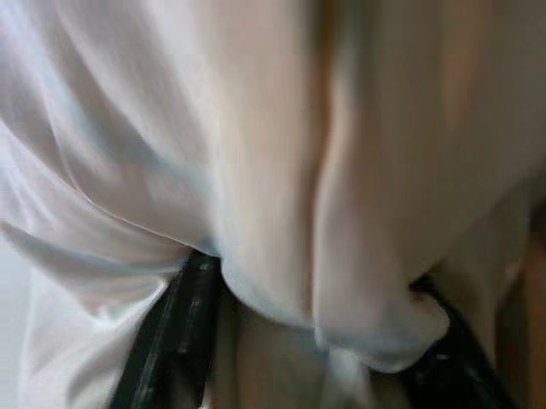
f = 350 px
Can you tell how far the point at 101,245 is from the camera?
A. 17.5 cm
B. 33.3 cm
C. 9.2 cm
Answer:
C
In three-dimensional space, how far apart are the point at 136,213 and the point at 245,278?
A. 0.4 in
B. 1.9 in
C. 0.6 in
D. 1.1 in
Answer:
D
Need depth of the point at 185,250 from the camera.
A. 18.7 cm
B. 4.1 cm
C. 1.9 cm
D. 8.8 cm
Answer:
D
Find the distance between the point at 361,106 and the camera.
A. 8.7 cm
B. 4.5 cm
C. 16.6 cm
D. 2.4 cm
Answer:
A
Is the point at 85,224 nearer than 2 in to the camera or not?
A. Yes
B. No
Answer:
B
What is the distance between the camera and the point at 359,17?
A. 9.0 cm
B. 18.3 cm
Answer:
A
